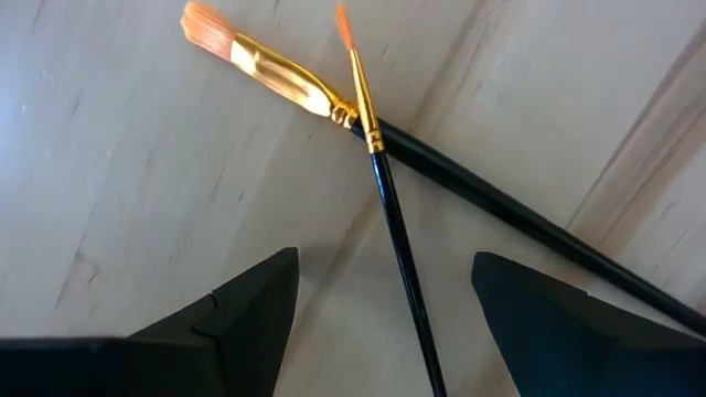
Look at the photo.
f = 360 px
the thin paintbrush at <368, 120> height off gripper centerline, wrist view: Up: 4.3 centimetres
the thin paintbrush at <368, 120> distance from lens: 9.3 centimetres
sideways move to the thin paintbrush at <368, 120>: Left: 0.7 centimetres
